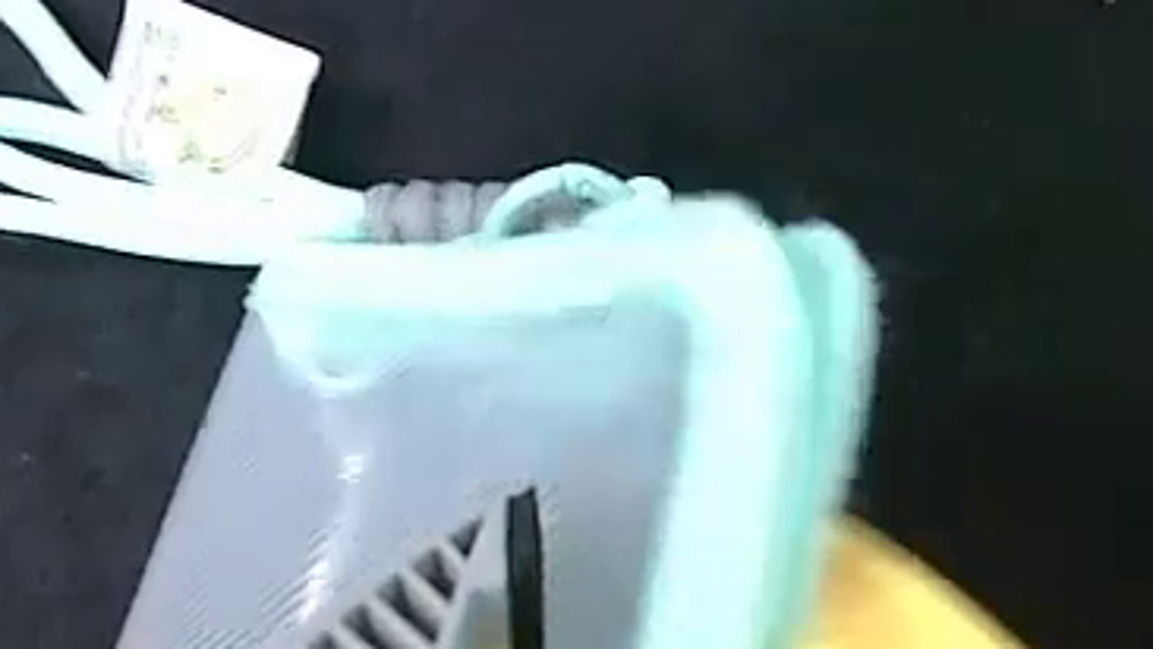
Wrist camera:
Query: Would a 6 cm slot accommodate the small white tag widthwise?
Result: yes
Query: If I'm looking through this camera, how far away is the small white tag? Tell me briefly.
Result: 21.8 cm or so.
